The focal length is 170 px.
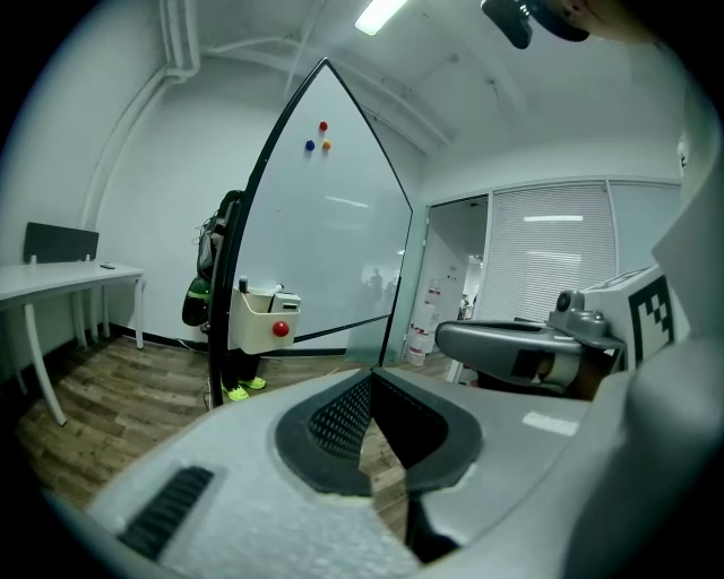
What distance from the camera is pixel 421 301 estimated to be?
2636 mm

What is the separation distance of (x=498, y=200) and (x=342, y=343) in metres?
2.62

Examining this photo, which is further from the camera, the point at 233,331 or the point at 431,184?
the point at 431,184

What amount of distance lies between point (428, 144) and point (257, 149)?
2.56 m

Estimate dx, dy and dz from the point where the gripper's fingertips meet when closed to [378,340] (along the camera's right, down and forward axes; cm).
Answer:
(16.0, 65.7, 205.9)

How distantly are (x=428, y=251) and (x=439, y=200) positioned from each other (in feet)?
2.58

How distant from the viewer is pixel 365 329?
2148mm

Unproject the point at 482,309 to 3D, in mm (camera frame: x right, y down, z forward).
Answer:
(1252, 241, 1613)

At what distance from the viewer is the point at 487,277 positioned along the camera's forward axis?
162.5 cm

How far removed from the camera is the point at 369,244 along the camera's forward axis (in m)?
0.81

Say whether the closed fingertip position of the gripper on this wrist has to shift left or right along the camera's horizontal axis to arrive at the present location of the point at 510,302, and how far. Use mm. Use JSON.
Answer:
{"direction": "right", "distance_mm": 1452}

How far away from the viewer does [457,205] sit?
2403 millimetres

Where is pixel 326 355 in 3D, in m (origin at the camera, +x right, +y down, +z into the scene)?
(-0.501, 0.882, 2.063)

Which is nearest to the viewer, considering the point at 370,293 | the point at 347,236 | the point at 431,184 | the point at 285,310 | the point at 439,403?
the point at 439,403

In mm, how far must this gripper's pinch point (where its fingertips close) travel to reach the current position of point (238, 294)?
314

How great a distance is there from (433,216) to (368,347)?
2.21 m

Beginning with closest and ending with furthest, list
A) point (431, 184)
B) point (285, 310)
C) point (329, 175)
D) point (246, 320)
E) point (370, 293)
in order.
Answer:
1. point (246, 320)
2. point (285, 310)
3. point (329, 175)
4. point (370, 293)
5. point (431, 184)

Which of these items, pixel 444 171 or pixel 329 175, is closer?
pixel 329 175

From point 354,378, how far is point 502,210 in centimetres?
230.8

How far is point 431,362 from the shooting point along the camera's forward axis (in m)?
2.60

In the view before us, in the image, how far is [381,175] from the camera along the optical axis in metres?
0.77

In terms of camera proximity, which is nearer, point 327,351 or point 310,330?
point 310,330

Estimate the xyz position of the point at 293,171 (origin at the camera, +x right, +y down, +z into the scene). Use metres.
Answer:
(-0.181, -0.292, 0.363)

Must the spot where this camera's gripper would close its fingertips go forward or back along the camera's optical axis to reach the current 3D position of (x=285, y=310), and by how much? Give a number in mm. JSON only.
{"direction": "forward", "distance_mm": 218}

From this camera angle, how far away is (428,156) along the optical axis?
8.008 ft

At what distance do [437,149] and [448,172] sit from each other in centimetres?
64.1

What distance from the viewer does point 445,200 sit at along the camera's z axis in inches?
84.99
